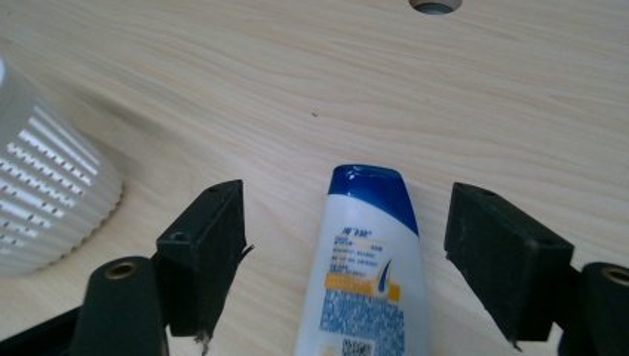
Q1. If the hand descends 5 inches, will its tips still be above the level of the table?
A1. No

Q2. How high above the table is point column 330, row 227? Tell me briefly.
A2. Point column 330, row 227 is 1.3 inches above the table.

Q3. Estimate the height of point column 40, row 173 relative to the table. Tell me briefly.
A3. Measured up from the table, point column 40, row 173 is at 2.5 inches.

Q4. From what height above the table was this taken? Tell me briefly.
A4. The camera is 7.4 inches above the table.

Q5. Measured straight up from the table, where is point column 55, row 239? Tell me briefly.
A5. Point column 55, row 239 is 0.9 inches above the table.

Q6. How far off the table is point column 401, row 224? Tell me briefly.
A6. Measured up from the table, point column 401, row 224 is at 1.2 inches.

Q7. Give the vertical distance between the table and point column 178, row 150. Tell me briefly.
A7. Measured up from the table, point column 178, row 150 is at 0.0 inches.

